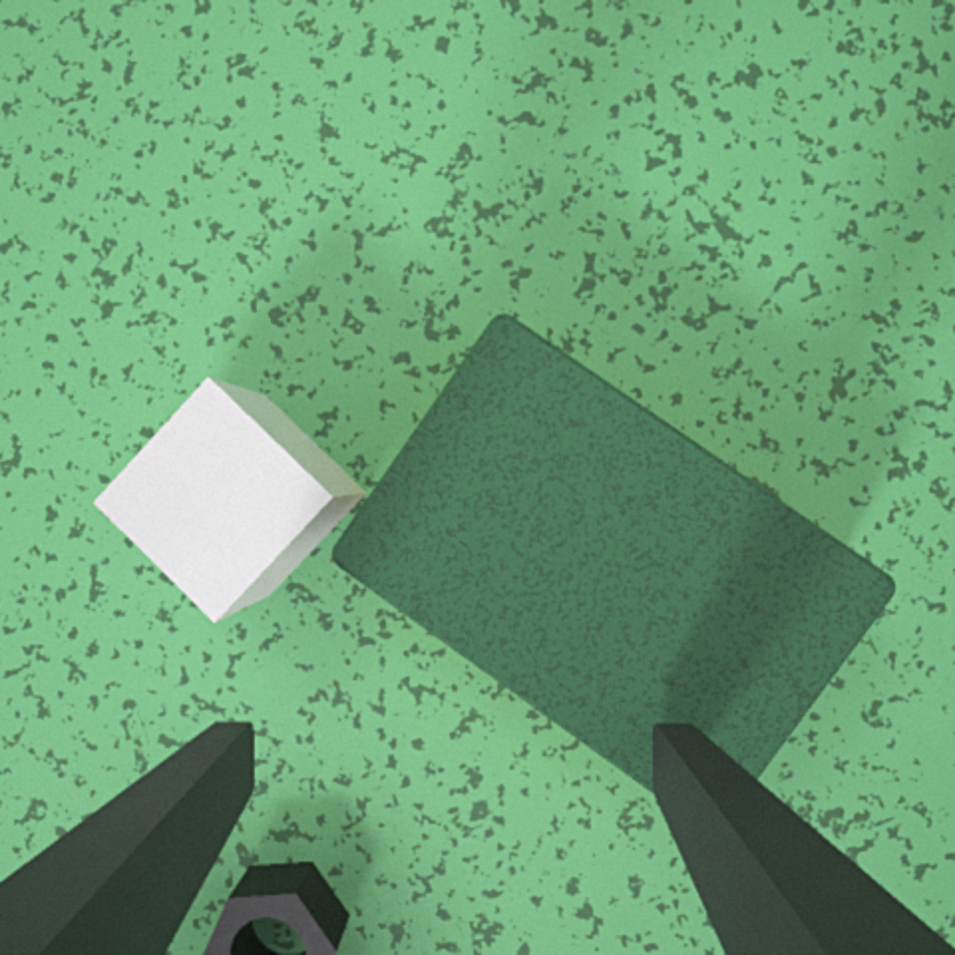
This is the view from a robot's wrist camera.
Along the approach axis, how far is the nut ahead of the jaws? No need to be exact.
Roughly 2 centimetres
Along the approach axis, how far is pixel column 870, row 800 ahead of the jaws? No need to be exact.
Roughly 3 centimetres
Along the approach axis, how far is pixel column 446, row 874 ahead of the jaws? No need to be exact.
Roughly 3 centimetres
